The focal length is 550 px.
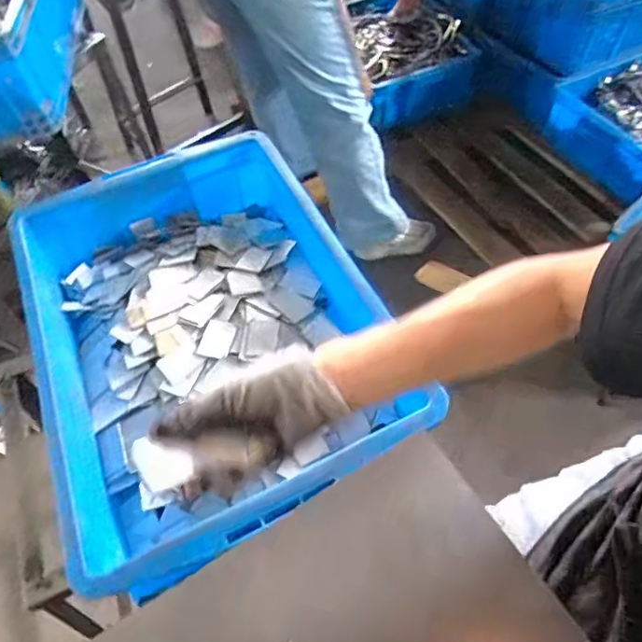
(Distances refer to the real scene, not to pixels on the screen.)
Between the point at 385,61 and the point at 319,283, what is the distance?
130.4 centimetres

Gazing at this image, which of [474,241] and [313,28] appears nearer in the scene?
[313,28]

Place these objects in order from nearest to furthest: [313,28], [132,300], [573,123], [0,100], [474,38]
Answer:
1. [132,300]
2. [0,100]
3. [313,28]
4. [573,123]
5. [474,38]

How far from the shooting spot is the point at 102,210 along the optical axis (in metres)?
0.751

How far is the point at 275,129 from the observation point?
145.9 cm

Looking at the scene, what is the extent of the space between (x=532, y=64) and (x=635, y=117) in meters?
0.313

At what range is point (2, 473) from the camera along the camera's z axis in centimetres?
124.5

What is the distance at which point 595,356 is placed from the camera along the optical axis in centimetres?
32.6

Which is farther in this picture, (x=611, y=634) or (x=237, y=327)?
(x=237, y=327)

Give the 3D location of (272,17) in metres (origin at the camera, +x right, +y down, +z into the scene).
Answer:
(-0.099, -0.609, 1.083)

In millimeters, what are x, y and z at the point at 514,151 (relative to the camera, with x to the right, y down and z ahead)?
(584, -514, 1686)

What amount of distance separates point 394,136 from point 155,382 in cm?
148.0

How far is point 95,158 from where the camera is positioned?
1857 millimetres

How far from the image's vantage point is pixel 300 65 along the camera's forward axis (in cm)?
114.9

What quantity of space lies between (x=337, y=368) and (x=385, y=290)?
1267mm

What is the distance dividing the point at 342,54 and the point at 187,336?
2.847ft

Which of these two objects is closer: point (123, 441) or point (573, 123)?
point (123, 441)

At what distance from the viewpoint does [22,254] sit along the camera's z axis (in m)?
0.652

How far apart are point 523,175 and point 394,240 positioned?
0.456 metres

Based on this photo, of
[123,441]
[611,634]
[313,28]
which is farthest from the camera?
[313,28]

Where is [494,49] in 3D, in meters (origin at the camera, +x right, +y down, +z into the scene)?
(0.515, -0.809, 1.645)

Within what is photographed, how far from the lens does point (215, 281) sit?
2.265 feet

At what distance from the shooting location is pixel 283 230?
29.88 inches
